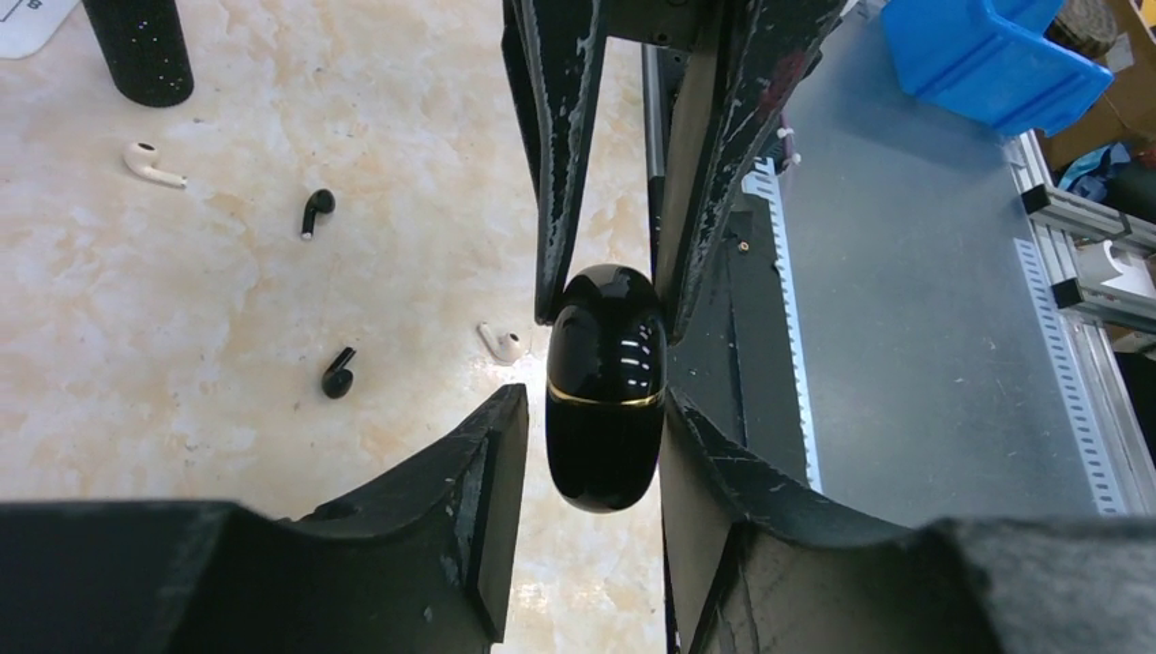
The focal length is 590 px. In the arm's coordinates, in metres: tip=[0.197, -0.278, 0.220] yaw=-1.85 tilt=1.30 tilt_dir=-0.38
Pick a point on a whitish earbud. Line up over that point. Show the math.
Whitish earbud: pixel (142, 156)
Spot straight below the gripper: (453, 502)
Gap right in the picture ≈ -0.186 m
Gap up in the picture ≈ 0.167 m
Picture right, in the arm's axes = (cos(yaw), sin(yaw)) = (cos(-1.85), sin(-1.85)) = (-0.276, -0.961)
Picture up, in the arm's axes = (-sin(yaw), cos(yaw)) = (0.961, -0.276)
Move = gap right × picture right + gap up × picture up = -0.186 × (-0.276, -0.961) + 0.167 × (0.961, -0.276) = (0.212, 0.133) m
Goal = tip + move = (0.197, -0.278) + (0.212, 0.133) = (0.409, -0.145) m
Length of the move = √(0.212² + 0.133²) = 0.250 m
Lined up before moving (within 0.02 m)? 0.250 ≥ 0.02, so no
